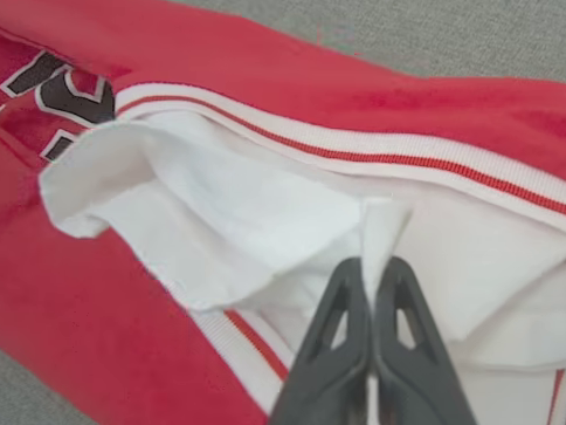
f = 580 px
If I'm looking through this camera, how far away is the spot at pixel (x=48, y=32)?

25.8 centimeters

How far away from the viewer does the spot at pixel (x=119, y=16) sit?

25.6 centimeters

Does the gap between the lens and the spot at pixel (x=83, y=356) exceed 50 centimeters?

No

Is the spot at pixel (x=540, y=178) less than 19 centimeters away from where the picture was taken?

Yes

